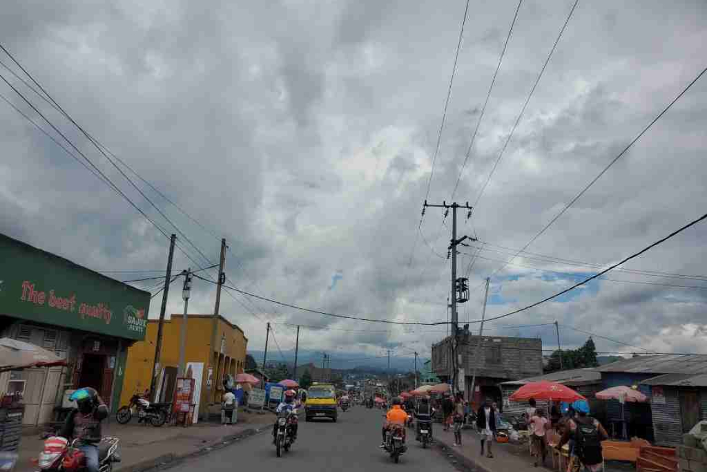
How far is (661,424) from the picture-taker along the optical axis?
1756cm

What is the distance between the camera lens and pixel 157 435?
17.3 m

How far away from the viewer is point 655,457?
12.8m

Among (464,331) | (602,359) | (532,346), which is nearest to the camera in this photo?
(464,331)

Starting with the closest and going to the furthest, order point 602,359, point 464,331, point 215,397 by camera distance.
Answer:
point 464,331
point 215,397
point 602,359

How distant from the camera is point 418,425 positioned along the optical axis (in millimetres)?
18594

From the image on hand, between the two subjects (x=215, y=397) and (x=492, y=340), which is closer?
(x=215, y=397)

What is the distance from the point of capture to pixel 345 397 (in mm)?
50719

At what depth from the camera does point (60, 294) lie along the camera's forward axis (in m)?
17.3

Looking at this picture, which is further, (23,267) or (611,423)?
(611,423)

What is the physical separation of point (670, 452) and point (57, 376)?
744 inches

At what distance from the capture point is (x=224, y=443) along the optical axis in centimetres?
1709

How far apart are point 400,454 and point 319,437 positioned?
17.9ft

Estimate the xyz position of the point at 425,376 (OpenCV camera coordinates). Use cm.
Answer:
(1109, 2157, 7856)

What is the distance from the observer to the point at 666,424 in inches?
685

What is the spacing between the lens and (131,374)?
35.3m

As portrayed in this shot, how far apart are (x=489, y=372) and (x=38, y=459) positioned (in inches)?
1761

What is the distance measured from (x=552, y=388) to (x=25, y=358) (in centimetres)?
1367

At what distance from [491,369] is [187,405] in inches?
1301

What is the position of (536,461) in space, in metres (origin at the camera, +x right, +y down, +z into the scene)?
(5.08, 6.23, 14.18)

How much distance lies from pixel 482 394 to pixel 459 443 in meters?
31.5

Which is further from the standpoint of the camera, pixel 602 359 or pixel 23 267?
pixel 602 359

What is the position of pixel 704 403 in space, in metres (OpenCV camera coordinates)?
(11.03, 5.28, 16.09)
